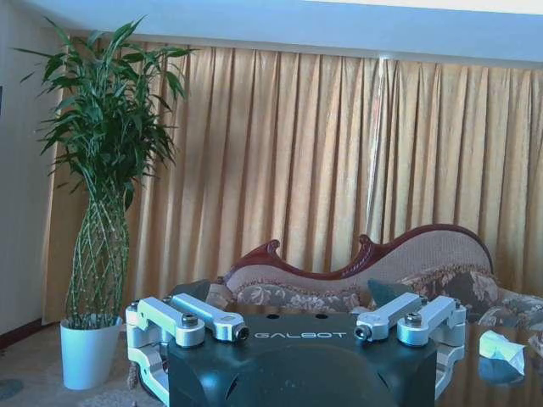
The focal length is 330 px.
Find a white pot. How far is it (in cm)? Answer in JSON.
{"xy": [87, 348], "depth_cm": 184.2}
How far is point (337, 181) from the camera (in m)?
2.627
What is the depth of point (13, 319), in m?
2.357
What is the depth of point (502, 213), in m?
2.636
